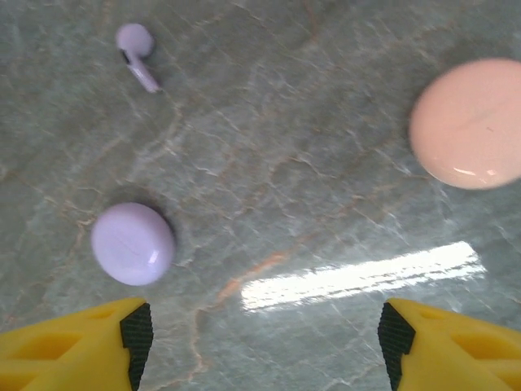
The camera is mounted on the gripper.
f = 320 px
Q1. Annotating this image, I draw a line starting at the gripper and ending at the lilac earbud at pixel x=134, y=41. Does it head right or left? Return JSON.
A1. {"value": "left"}

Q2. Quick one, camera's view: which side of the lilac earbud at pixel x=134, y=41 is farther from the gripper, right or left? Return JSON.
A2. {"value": "left"}

